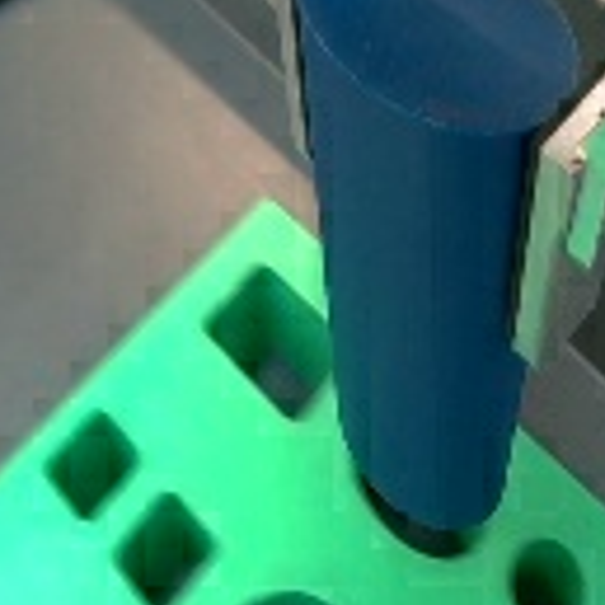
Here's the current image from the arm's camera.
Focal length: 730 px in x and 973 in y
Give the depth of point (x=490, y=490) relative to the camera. Around 17.1 centimeters.
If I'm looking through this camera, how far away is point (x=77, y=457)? Around 28.1 centimeters.
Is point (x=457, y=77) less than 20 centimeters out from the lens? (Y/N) Y.
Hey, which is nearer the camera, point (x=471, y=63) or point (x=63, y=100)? Point (x=471, y=63).
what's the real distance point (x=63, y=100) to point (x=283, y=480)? Around 25.0 centimeters.
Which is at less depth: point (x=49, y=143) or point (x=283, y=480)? Point (x=283, y=480).
